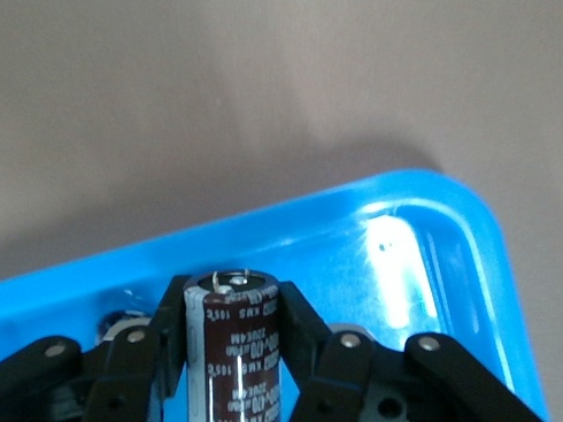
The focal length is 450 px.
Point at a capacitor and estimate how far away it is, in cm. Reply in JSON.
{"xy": [232, 324], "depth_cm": 12.7}
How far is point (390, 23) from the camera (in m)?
0.190
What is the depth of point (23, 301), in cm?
17.0
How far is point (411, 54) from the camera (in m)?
0.190
